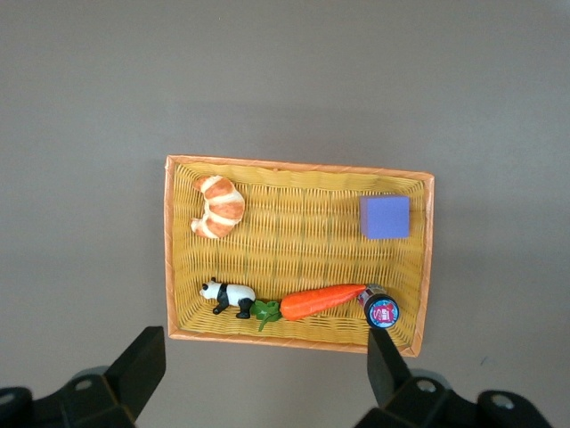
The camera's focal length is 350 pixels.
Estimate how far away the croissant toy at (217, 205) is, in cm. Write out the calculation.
True size ≈ 9.7 cm
Edge pixels: (216, 238), (219, 176)
Size in pixels = √((219 - 216)² + (238 - 176)²) = 62 px
Distance = focal length · true size / size in pixels = 350 · 9.7 / 62 = 54.8 cm
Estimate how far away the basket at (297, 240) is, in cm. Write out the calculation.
True size ≈ 40.0 cm
Edge pixels: (164, 246), (430, 264)
Size in pixels = √((430 - 164)² + (264 - 246)²) = 267 px
Distance = focal length · true size / size in pixels = 350 · 40.0 / 267 = 52.4 cm
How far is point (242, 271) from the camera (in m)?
0.585
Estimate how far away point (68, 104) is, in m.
0.565
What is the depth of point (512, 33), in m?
0.536
